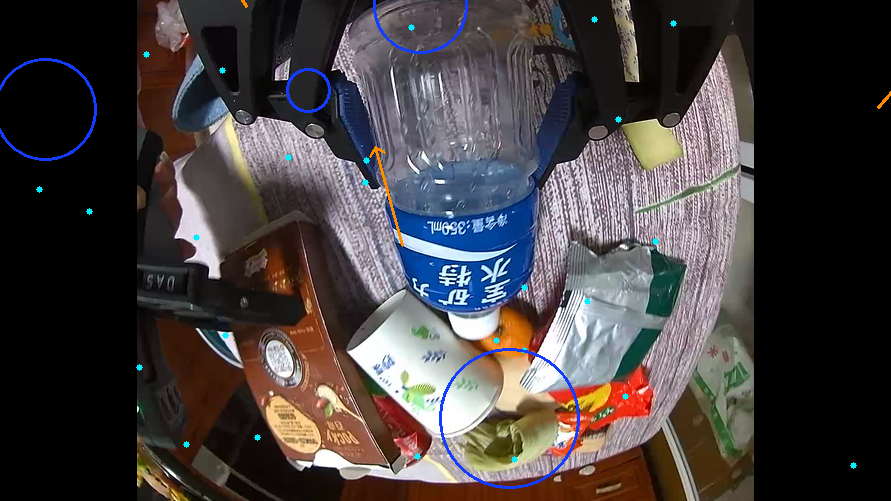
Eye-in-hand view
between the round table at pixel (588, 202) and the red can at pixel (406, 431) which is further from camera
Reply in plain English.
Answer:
Of the pair the round table at pixel (588, 202) and the red can at pixel (406, 431), the one farther out is the red can.
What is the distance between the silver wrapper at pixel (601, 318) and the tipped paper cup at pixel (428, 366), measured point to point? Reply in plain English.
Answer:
The direct distance between the silver wrapper at pixel (601, 318) and the tipped paper cup at pixel (428, 366) works out to 10.2 centimetres.
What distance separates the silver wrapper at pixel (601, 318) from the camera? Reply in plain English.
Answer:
The distance between the lens and the silver wrapper at pixel (601, 318) is 12.6 centimetres.
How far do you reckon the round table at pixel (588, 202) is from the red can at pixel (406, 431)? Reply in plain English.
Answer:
The distance from the round table at pixel (588, 202) to the red can at pixel (406, 431) is 21.4 centimetres.
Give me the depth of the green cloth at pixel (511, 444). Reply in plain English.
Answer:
The distance between the lens and the green cloth at pixel (511, 444) is 17.0 centimetres.
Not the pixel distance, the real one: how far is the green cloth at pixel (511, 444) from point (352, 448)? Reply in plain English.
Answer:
The actual distance between the green cloth at pixel (511, 444) and point (352, 448) is close to 12.4 centimetres.
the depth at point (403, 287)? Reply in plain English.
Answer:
Along the camera's viewing axis, point (403, 287) is 17.4 centimetres out.
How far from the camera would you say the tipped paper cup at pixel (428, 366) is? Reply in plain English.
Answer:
Relative to the camera, the tipped paper cup at pixel (428, 366) sits at a depth of 14.1 centimetres.
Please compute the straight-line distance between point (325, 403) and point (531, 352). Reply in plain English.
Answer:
The 3D distance between point (325, 403) and point (531, 352) comes to 14.0 centimetres.
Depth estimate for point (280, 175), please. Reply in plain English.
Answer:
The picture puts point (280, 175) at a depth of 15.0 centimetres.
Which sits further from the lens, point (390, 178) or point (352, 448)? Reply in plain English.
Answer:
When point (352, 448) and point (390, 178) are compared by camera distance, the farther is point (352, 448).
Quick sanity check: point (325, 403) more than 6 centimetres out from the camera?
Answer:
Yes
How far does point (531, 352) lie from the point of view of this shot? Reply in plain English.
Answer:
The depth of point (531, 352) is 14.8 centimetres.
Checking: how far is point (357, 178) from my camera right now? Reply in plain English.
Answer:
The camera is separated from point (357, 178) by 14.7 centimetres.
